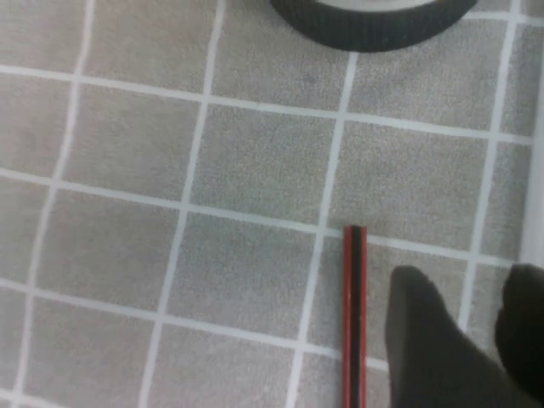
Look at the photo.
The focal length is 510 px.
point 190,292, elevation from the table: 0.0 centimeters
